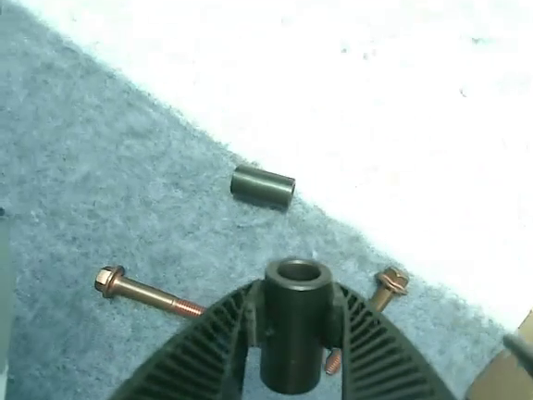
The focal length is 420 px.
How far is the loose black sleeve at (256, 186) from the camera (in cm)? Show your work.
True size ~ 3.6 cm
Edges: (231, 179), (292, 197)
Size in pixels = sqrt((292 - 231)**2 + (197 - 179)**2) = 64 px
Distance = focal length * true size / size in pixels = 420 * 3.6 / 64 = 23.6 cm
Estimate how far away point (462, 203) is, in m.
0.243
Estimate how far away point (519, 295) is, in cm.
24.7
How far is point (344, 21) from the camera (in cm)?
23.7
